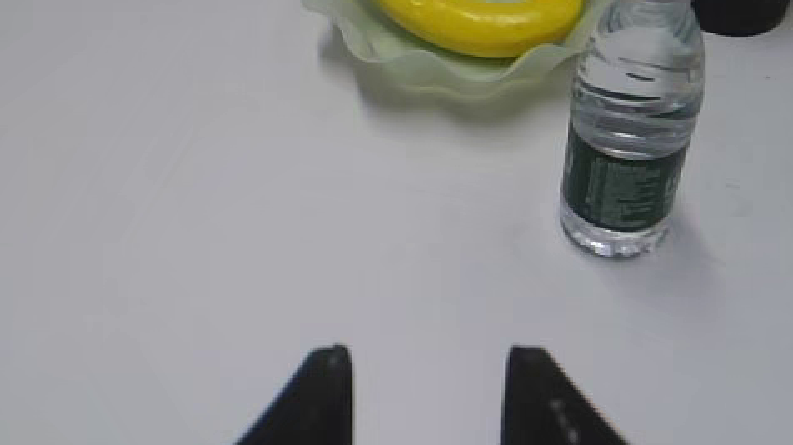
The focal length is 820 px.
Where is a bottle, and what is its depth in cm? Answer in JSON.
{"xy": [637, 82], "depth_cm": 36.0}
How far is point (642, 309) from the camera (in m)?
0.42
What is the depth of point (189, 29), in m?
0.61
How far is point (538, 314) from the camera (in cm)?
41.8
